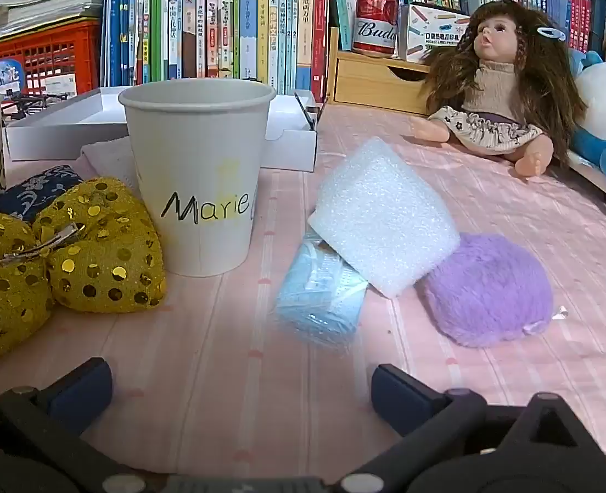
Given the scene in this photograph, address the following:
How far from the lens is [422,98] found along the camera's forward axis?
0.609 m

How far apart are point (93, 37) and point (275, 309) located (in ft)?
1.933

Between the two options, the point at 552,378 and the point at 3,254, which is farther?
the point at 552,378

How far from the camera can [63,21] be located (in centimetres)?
48.3

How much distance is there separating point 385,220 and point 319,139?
265mm

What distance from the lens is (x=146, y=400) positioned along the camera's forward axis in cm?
13.5

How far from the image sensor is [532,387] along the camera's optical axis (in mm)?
160

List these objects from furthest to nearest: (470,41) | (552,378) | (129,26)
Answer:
(129,26) → (470,41) → (552,378)

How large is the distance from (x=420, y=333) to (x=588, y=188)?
422 mm

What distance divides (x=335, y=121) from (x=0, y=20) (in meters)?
0.575

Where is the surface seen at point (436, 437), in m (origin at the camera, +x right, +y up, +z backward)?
(0.027, -0.036, -0.070)

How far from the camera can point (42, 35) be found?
19.57 inches

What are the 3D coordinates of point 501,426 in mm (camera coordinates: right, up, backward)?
(47, -40, -79)

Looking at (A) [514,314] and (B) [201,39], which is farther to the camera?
(B) [201,39]

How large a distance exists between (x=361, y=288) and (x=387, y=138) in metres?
0.320

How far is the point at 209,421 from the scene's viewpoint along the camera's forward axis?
0.434 feet

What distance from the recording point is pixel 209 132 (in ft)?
0.530

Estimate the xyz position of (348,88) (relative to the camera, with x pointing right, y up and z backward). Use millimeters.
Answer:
(76, 245, -606)

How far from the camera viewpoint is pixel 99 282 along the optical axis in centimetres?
15.4

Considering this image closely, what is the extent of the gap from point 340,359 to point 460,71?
451 mm

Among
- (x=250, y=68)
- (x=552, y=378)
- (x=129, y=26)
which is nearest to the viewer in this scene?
(x=552, y=378)

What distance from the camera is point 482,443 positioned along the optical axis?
0.081 m

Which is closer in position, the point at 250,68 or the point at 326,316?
the point at 326,316
